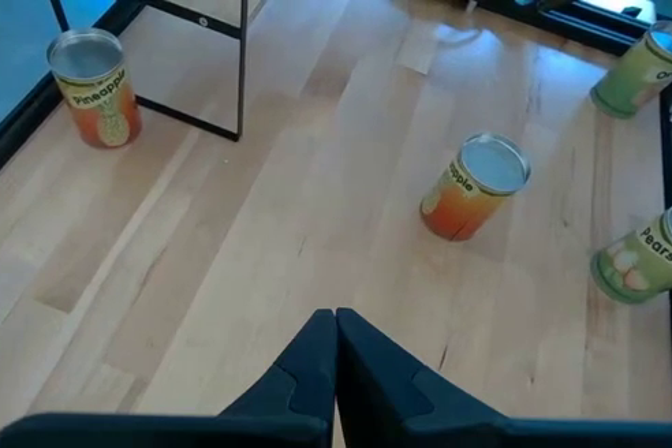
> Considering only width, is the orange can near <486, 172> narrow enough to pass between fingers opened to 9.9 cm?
yes
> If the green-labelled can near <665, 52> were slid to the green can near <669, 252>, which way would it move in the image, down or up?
down
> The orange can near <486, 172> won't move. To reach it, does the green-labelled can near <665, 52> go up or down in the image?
down
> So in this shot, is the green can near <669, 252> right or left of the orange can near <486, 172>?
right
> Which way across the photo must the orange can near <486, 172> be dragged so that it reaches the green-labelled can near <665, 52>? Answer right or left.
right
